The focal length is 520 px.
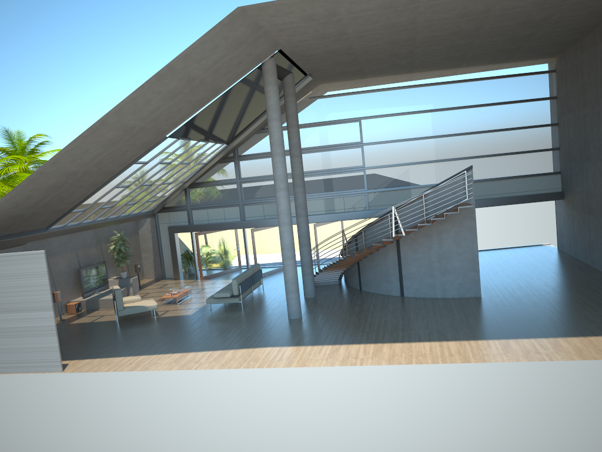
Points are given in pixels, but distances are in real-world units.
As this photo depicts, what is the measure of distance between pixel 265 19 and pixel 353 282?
909 centimetres

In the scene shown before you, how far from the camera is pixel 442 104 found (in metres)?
19.3

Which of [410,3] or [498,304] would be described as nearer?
[410,3]

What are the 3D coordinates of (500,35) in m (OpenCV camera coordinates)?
(5.52, -5.27, 14.42)

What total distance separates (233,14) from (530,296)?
10.3m

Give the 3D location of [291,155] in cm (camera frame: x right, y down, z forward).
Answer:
(-30, -218, 1604)

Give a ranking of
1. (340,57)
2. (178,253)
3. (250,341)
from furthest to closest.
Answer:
(178,253) → (340,57) → (250,341)

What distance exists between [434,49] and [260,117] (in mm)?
6268

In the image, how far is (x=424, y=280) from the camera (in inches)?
585

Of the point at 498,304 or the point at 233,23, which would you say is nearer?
the point at 233,23

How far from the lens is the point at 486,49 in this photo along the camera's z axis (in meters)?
16.2

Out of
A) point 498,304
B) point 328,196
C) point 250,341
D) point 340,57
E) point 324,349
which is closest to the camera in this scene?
point 324,349

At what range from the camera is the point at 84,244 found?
62.2 ft

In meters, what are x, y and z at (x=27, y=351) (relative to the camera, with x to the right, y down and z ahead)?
(-6.18, 2.84, 11.79)

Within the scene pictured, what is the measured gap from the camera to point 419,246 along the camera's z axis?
14.8 m

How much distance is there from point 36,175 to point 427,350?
919cm

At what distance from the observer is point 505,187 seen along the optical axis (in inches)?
769

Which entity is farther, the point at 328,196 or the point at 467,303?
the point at 328,196

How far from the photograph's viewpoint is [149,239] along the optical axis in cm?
2265

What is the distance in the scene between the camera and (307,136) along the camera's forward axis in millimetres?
19879

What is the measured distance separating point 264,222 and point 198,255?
3.20 meters

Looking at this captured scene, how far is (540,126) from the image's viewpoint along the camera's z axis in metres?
19.2

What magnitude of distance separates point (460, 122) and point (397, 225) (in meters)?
7.62
